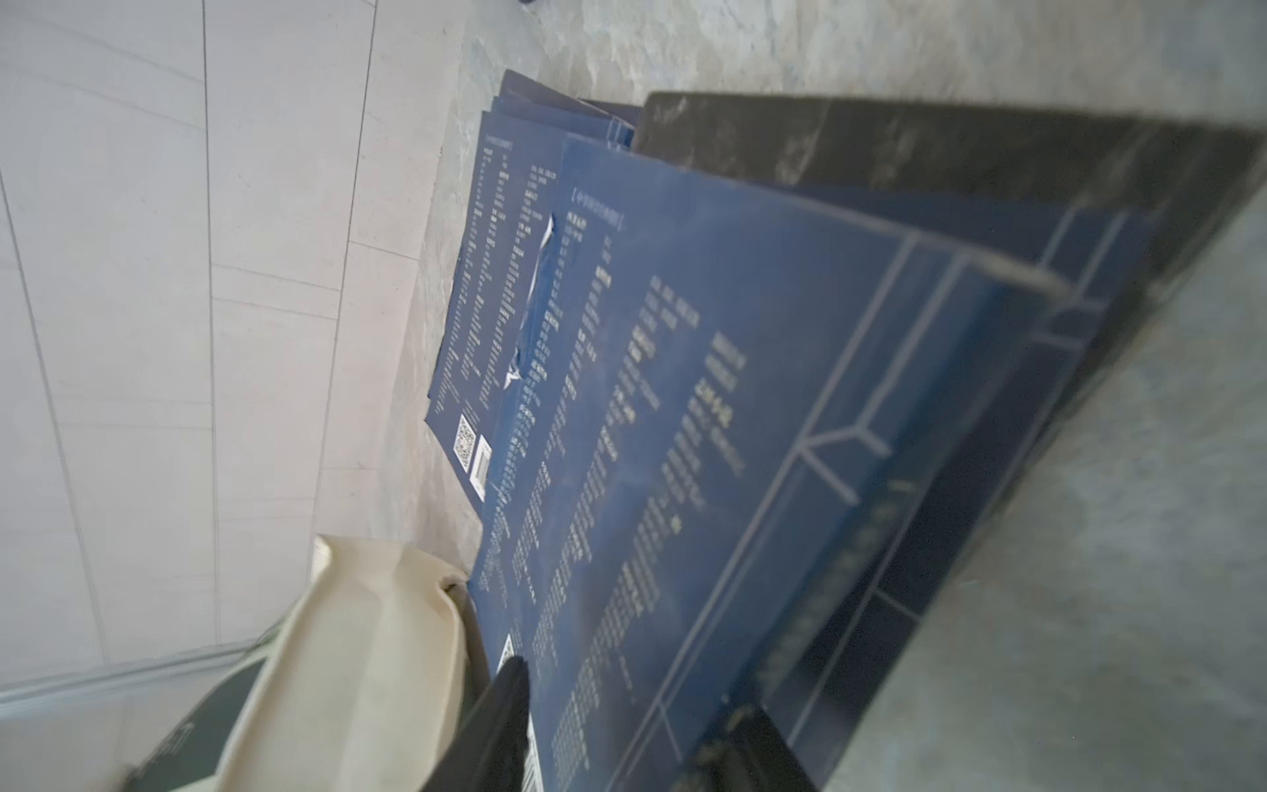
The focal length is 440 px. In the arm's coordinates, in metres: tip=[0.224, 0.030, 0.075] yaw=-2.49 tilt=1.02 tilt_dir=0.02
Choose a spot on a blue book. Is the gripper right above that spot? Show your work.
Blue book: at (644, 499)
Where the gripper would land: (620, 665)
Error right in the image ≈ 0.007 m
Error up in the image ≈ 0.034 m
Image right, in the arm's axes = (cos(yaw), sin(yaw)) = (cos(-2.49), sin(-2.49)) = (-0.795, -0.606)
Image up, in the arm's axes = (-sin(yaw), cos(yaw)) = (0.606, -0.795)
Move = error right × image right + error up × image up = 0.007 × (-0.795, -0.606) + 0.034 × (0.606, -0.795) = (0.015, -0.031) m
Goal = tip + move = (0.224, 0.030) + (0.015, -0.031) = (0.239, -0.001) m
Length of the move = √(0.015² + (-0.031)²) = 0.034 m
Lined up (within 0.02 m)? 0.034 ≥ 0.02, so no
